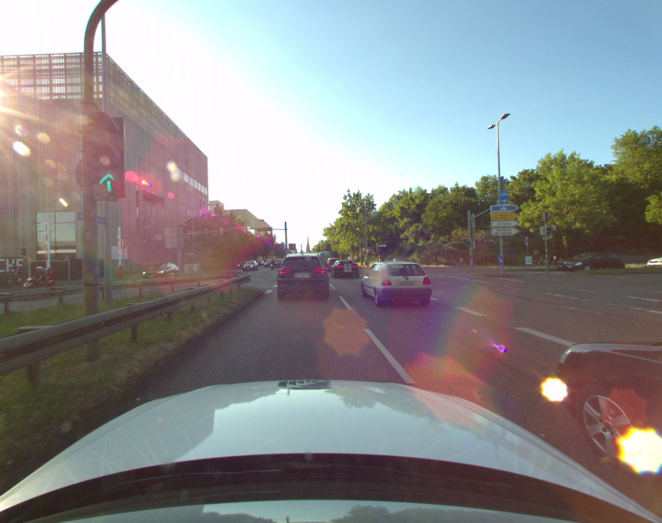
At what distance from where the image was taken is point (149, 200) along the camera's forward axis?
5062 centimetres

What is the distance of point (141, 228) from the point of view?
145 feet

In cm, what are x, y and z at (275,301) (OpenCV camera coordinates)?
(-204, 144, 1158)

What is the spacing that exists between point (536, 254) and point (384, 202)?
138ft

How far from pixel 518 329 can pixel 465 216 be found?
45266mm

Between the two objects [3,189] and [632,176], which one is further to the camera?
[632,176]

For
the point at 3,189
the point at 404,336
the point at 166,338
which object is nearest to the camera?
the point at 166,338

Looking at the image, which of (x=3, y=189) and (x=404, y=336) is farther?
(x=3, y=189)

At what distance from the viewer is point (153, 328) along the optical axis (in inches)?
233

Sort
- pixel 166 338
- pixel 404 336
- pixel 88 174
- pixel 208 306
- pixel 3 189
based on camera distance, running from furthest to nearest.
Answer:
pixel 3 189 > pixel 208 306 > pixel 404 336 > pixel 166 338 > pixel 88 174

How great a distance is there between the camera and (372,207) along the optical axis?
51421 mm

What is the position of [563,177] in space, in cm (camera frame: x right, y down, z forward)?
(2191, -791, 3297)

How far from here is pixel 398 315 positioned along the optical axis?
8.86m

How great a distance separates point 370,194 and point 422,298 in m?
42.8

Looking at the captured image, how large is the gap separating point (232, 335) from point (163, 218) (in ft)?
172

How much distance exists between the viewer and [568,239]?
41.6 meters

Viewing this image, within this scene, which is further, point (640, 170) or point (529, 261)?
point (640, 170)

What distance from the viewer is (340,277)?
2337 centimetres

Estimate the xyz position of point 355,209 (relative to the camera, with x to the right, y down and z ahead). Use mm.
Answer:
(3752, -8343, 52445)

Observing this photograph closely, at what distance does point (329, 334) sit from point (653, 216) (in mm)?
42958

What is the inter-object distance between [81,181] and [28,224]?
45539 millimetres

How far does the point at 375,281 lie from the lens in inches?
409

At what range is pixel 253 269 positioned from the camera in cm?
4489
